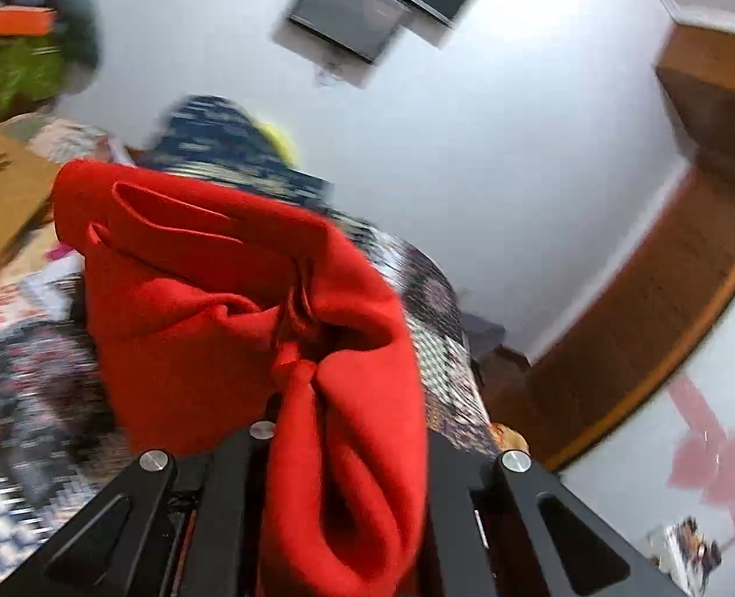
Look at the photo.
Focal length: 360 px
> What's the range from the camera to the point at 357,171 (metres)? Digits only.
1.440
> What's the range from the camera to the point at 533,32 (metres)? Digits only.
1.106
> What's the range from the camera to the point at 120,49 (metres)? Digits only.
0.915
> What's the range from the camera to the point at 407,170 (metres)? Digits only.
1.462
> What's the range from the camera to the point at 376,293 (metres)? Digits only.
0.098
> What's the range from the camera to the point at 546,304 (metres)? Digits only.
2.101
